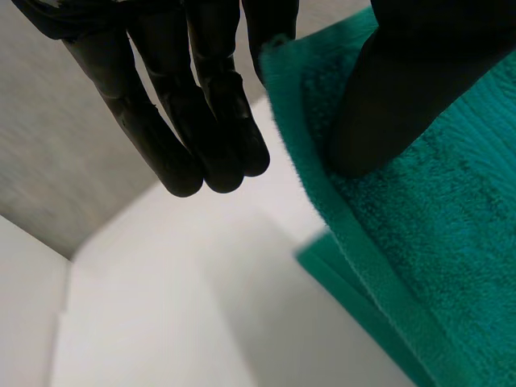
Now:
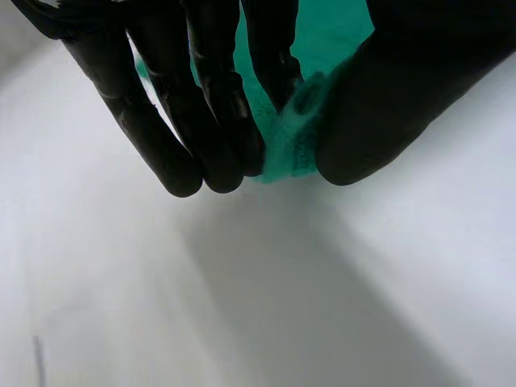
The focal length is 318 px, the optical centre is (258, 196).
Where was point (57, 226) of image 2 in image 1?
out of view
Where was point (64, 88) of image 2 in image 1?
[135, 236]
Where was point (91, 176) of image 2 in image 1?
[165, 359]
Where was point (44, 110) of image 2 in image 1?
[116, 261]
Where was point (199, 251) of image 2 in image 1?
out of view
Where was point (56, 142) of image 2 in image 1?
[127, 303]
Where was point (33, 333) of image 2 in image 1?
out of view
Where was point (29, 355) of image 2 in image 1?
out of view
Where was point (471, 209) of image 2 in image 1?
out of view
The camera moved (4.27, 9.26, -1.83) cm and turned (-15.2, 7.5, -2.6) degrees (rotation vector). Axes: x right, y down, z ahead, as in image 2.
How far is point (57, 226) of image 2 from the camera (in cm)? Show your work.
Match in image 1: out of view, so can't triangulate
Depth ≈ 33.0 cm
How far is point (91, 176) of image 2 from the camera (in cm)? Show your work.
Match in image 1: (165, 359)
Lens distortion: small
Without the rotation = (165, 359) rotated by (15.2, -7.5, 2.6) degrees = (123, 263)
Shift in y = 263 − 176 = 87 px
Pixels from centre = 263 − 196 = 67 px
Depth = (focal length × move down − pixels from centre × move ahead) / shift = (318 × 9.26 − 67 × (-1.83)) / 87 = (2944.68 − (-122.61)) / 87 = 3067.29 / 87 = 35.3 cm
